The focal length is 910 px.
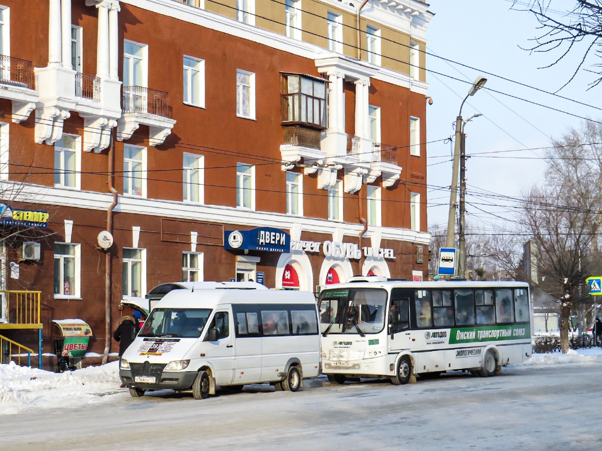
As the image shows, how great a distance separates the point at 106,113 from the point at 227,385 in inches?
453

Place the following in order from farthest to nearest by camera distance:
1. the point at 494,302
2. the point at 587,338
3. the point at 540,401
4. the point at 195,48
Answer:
the point at 587,338
the point at 195,48
the point at 494,302
the point at 540,401

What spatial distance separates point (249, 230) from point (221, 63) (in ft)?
19.9

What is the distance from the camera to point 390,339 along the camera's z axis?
22203mm

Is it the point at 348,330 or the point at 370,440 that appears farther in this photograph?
the point at 348,330

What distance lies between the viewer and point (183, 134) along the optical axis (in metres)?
31.2

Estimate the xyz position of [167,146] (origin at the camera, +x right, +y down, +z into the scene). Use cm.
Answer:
(-448, -265, 3058)

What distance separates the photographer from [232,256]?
32875mm

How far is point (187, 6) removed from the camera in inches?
1224

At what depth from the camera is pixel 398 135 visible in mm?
42031

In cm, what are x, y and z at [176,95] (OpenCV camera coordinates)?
(-421, -440, 3094)

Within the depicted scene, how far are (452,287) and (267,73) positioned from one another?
13637mm

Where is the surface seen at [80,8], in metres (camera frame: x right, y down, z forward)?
(-6.71, -6.60, 27.75)

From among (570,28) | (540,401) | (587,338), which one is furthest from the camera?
(587,338)

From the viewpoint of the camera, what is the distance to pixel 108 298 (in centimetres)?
2812

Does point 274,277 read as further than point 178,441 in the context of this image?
Yes

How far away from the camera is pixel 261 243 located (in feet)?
108

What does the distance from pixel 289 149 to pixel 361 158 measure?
4686mm

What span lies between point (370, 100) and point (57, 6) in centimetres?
1688

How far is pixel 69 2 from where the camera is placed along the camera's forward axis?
27.0 meters

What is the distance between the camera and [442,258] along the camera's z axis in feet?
100

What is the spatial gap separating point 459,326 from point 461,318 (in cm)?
26

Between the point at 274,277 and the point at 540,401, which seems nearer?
the point at 540,401
